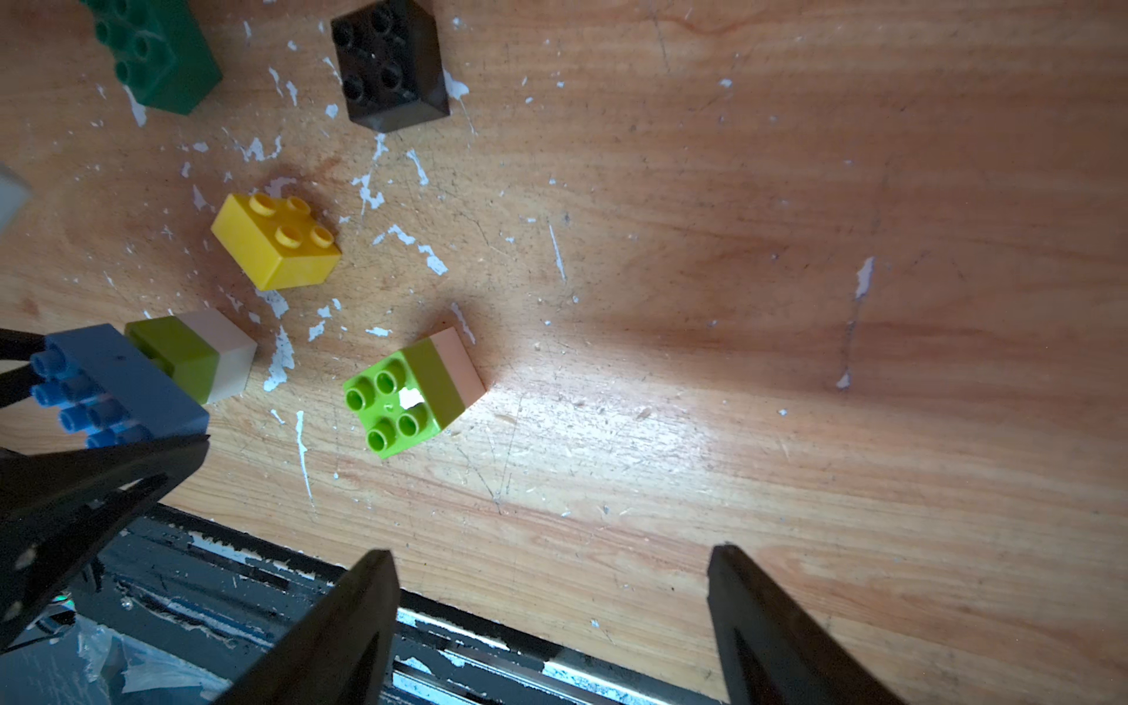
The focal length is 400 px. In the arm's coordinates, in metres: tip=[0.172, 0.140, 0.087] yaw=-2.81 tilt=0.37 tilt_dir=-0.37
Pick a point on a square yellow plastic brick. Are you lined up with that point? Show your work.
Square yellow plastic brick: pixel (276, 241)
Going straight down, the gripper lands at: (607, 431)
Offset right in the picture ≈ -0.130 m
Offset up in the picture ≈ 0.072 m
Picture right, in the arm's axes = (cos(yaw), sin(yaw)) = (cos(-2.81), sin(-2.81)) = (-0.946, -0.326)
Picture up, in the arm's axes = (-sin(yaw), cos(yaw)) = (0.326, -0.946)
Move = offset right × picture right + offset up × picture up = -0.130 × (-0.946, -0.326) + 0.072 × (0.326, -0.946) = (0.146, -0.026) m
Target = tip + move = (0.172, 0.140) + (0.146, -0.026) = (0.318, 0.114) m
Distance to move = √(0.146² + (-0.026)²) = 0.148 m
Lined up (within 0.02 m)? 0.148 ≥ 0.02, so no
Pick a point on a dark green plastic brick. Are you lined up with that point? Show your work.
Dark green plastic brick: pixel (166, 67)
Going straight down, the gripper lands at: (607, 431)
Offset right in the picture ≈ -0.189 m
Offset up in the picture ≈ 0.139 m
Picture right, in the arm's axes = (cos(yaw), sin(yaw)) = (cos(-2.81), sin(-2.81)) = (-0.946, -0.326)
Picture up, in the arm's axes = (-sin(yaw), cos(yaw)) = (0.326, -0.946)
Move = offset right × picture right + offset up × picture up = -0.189 × (-0.946, -0.326) + 0.139 × (0.326, -0.946) = (0.224, -0.070) m
Target = tip + move = (0.172, 0.140) + (0.224, -0.070) = (0.396, 0.070) m
Distance to move = √(0.224² + (-0.070)²) = 0.235 m
Lined up (within 0.02 m)? 0.235 ≥ 0.02, so no
